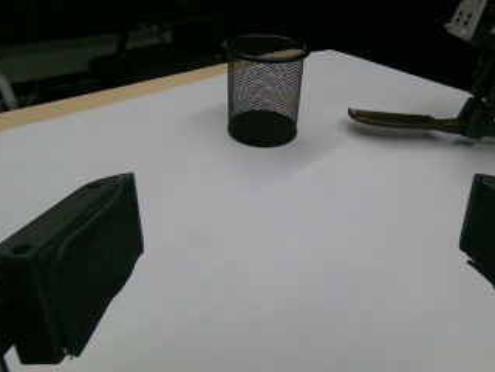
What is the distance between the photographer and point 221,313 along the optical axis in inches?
8.44

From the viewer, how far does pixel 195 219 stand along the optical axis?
283 mm

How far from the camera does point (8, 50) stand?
142.6 cm

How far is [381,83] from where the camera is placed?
0.552 metres

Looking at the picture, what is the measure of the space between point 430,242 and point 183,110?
33.0cm

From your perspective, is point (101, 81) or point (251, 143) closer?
point (251, 143)

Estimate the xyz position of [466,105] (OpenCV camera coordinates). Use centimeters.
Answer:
(26.5, -9.7, 38.1)

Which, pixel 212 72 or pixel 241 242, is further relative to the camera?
pixel 212 72

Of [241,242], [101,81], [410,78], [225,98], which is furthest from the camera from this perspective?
[101,81]

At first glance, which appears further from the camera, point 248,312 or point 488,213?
point 248,312

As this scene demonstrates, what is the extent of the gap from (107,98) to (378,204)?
0.398 metres

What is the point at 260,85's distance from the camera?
13.09 inches

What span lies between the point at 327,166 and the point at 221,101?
0.196 meters

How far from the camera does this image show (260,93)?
0.338 meters

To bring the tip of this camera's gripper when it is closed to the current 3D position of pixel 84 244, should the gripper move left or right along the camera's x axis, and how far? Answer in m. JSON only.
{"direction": "left", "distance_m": 0.053}

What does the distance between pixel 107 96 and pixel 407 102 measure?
44.3 cm

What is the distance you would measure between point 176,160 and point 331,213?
166 millimetres

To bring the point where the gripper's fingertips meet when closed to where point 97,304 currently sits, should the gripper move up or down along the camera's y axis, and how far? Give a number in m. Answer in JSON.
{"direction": "down", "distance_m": 0.018}

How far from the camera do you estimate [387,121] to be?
390mm

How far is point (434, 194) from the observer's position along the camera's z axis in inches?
12.31

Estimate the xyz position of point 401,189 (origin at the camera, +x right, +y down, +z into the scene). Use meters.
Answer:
(0.152, 0.004, 0.318)

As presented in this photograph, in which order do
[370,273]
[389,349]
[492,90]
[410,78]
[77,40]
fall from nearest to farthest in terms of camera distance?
[389,349] → [370,273] → [492,90] → [410,78] → [77,40]

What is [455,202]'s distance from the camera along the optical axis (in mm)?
304

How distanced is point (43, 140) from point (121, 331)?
26.1cm

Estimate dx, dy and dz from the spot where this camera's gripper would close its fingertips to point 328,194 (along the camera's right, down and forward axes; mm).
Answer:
(56, 0, 199)

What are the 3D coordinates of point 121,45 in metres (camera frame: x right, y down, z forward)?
(-0.363, -0.407, 1.010)

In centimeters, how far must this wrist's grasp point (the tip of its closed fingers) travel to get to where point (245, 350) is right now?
12.3
